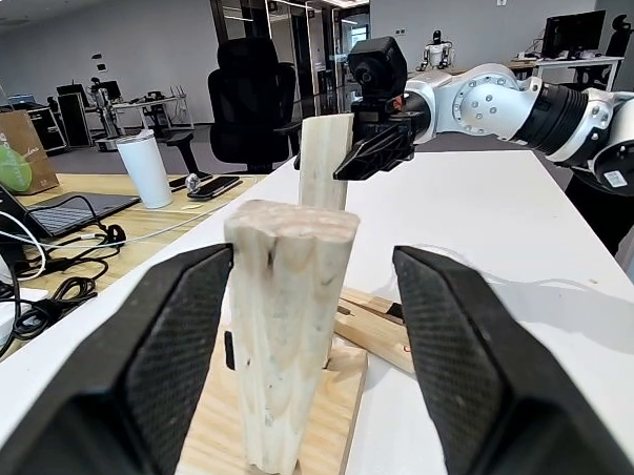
camera range to the surface at 136,318 (cm) ... 6.0
the surface at 613,171 range from camera (cm) ... 26.0
the surface at 588,96 observed depth (cm) ... 27.1
the surface at 367,139-the surface at 601,347 closer to camera ... surface at 367,139
closer to viewer the surface at 297,310 vs the surface at 531,167 ... surface at 297,310
line length the surface at 136,318 to the surface at 297,310 (cm) ... 7.4
the surface at 367,139–the surface at 601,347 distance (cm) ... 30.7
